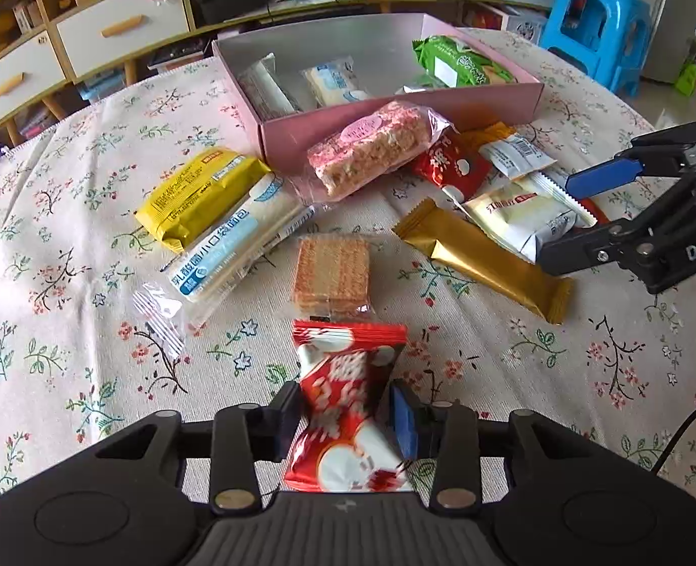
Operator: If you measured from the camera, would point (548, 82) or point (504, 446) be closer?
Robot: point (504, 446)
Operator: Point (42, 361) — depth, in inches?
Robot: 5.2
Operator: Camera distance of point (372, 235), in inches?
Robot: 6.5
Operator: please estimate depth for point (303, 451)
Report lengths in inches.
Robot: 4.4
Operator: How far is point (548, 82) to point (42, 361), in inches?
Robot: 16.9
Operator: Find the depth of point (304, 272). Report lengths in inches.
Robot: 5.5
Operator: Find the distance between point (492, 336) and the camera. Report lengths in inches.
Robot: 5.5
